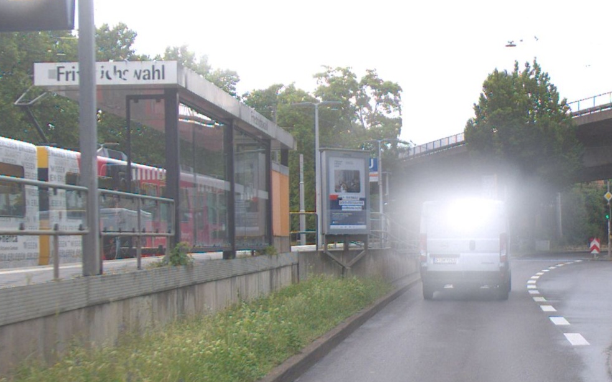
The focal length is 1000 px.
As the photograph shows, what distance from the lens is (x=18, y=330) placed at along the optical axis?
8.44m

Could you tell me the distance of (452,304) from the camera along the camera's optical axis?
21.0 meters

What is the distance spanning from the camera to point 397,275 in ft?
94.3

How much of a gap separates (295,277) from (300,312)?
28.9 ft

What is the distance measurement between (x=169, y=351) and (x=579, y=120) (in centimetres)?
6497

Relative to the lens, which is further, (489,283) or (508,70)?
(508,70)

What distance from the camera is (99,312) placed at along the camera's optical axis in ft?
34.6

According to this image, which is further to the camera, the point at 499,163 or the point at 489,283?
the point at 499,163

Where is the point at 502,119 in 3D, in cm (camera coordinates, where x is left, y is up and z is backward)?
(-1239, 430, -6263)

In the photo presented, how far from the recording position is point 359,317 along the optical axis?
16418mm

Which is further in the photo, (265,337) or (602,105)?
(602,105)

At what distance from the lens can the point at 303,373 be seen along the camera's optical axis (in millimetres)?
10888

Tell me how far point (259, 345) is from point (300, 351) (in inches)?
34.2

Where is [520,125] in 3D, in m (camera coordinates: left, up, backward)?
(-13.56, 3.95, -62.65)

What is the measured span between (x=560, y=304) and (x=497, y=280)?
1889 mm

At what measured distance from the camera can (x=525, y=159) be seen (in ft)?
213

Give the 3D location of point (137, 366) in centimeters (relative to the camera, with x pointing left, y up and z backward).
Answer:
(128, -128, -776)

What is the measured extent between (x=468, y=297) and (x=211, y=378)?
15.4 metres

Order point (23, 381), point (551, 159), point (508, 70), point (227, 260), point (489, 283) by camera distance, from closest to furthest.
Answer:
point (23, 381), point (227, 260), point (489, 283), point (551, 159), point (508, 70)

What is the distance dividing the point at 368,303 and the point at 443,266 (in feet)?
12.2

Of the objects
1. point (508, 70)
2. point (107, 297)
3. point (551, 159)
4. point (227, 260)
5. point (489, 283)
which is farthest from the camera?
point (508, 70)

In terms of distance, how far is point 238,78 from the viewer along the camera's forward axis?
2897 inches

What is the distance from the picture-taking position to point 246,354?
32.1 feet
